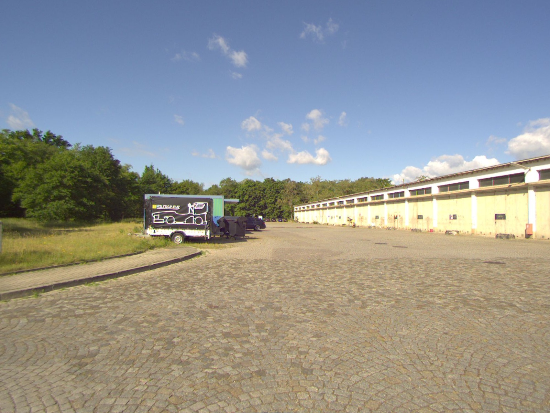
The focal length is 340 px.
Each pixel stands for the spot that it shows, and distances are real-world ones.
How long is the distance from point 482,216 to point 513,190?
3.83 m

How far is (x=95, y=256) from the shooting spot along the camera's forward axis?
10255mm

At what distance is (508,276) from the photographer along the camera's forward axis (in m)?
8.42

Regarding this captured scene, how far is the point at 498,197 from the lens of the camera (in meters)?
28.1

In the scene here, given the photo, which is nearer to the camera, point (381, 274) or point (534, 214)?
point (381, 274)

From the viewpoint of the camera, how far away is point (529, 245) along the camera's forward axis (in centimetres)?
1760

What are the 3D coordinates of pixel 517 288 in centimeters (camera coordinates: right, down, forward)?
(496, 161, 697)

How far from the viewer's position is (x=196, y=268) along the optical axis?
9.78 m

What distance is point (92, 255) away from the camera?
33.7 ft

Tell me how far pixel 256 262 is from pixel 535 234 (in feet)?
78.5

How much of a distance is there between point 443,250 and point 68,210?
48.7m

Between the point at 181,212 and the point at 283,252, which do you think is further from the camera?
the point at 181,212

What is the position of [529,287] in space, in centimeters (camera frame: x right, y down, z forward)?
(526, 161, 704)

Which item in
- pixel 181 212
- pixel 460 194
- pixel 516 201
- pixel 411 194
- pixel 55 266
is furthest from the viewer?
pixel 411 194

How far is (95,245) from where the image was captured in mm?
11725

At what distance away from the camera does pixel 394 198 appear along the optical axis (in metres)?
45.9

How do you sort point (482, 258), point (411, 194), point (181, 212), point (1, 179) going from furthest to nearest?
1. point (1, 179)
2. point (411, 194)
3. point (181, 212)
4. point (482, 258)

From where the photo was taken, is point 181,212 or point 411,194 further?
point 411,194

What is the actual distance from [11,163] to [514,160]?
68589 mm

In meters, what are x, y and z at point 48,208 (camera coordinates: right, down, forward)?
(-28.09, 0.24, 41.66)

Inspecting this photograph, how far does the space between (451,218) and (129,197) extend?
6276 cm

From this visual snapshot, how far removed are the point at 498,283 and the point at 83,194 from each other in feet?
162

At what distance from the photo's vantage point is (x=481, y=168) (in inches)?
1177
